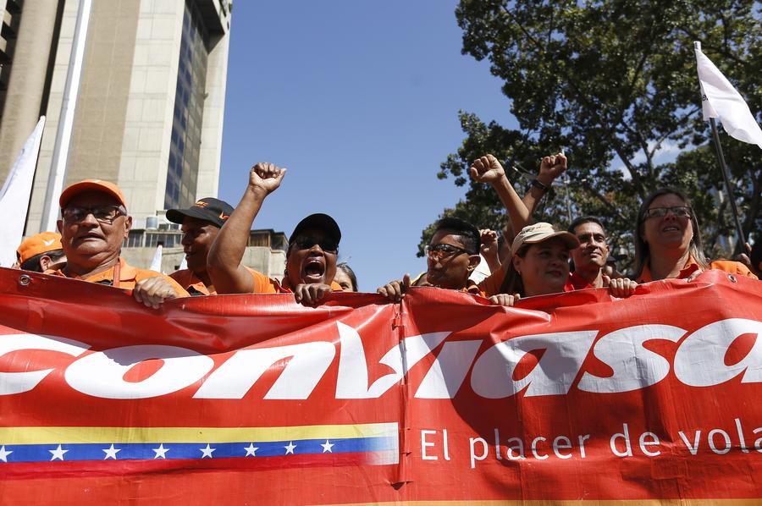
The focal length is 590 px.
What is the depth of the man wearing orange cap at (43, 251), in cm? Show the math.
Endpoints: (16, 253), (65, 254)
Real size ≈ 33.3 cm
Apparent size = √((65 − 16)² + (254 − 253)²) = 49 px
Distance = focal length × real size / apparent size = 590 × 33.3 / 49 = 401.0 cm
